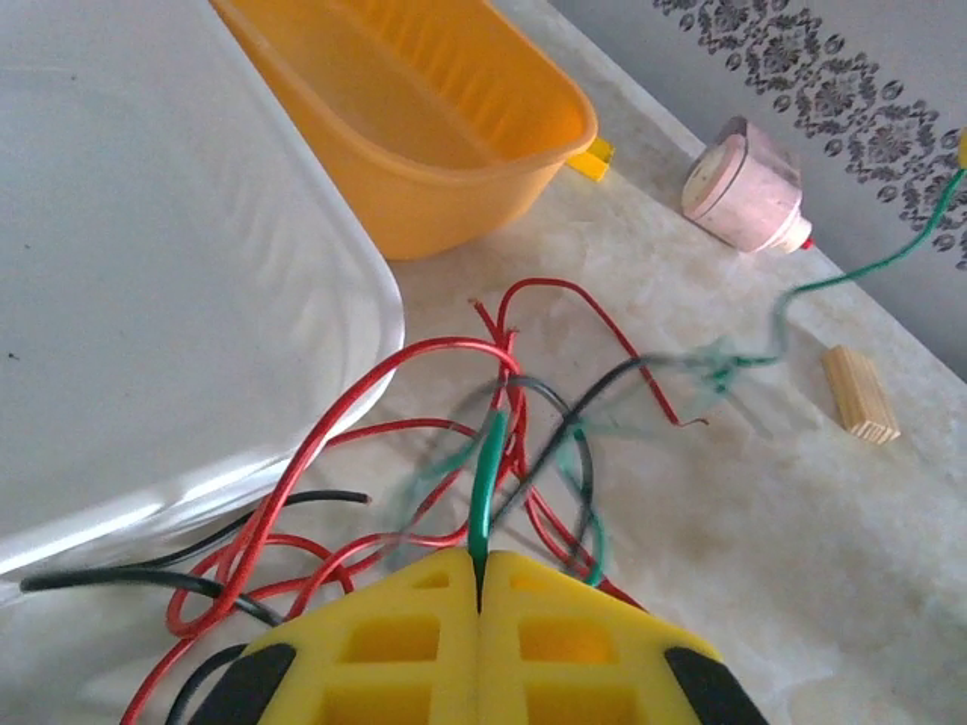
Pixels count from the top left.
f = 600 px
To blur out the part of the white plastic tray near <197, 290> for privacy, which half of the image can stay sharp, right or left?
[1] right
[2] left
[1]
Would turning the camera to the right make the white plastic tray near <197, 290> drift toward the edge of the frame?
[1] yes
[2] no
[1]
